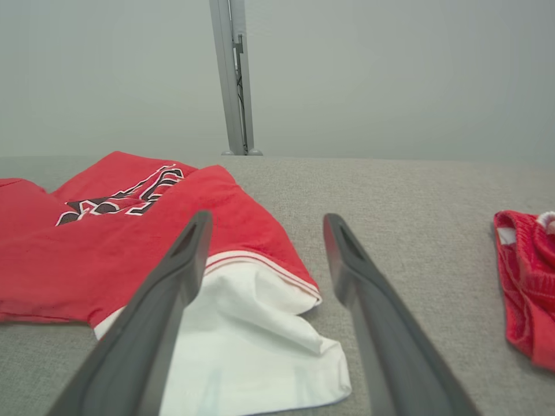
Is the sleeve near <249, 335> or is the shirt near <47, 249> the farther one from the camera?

My answer is the shirt.

